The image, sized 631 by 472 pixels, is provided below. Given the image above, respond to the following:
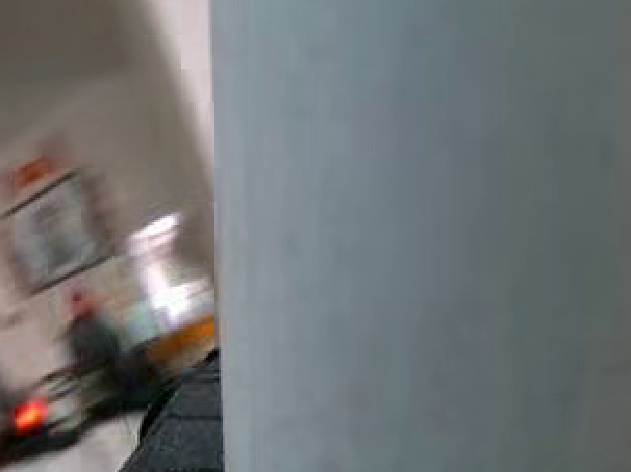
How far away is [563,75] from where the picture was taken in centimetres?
4.8

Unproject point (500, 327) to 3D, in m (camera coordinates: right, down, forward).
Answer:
(0.011, 0.006, 0.051)

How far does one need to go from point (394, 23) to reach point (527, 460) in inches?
1.11

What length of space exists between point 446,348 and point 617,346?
1.1 centimetres

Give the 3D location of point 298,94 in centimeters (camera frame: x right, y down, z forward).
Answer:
(-0.1, -0.9, 5.3)

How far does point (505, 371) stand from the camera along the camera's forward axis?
5.1cm

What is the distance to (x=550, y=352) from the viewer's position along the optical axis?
0.051 metres

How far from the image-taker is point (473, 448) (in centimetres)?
5.2

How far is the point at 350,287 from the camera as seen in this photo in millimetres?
53

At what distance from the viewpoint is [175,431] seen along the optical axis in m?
0.077

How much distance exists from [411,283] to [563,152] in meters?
0.012

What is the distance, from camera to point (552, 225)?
0.163 ft

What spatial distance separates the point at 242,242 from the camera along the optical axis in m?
0.058

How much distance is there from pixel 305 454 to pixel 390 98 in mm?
24

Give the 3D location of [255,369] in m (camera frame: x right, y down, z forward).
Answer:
(-0.004, 0.009, 0.057)

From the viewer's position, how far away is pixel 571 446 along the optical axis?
0.171 feet
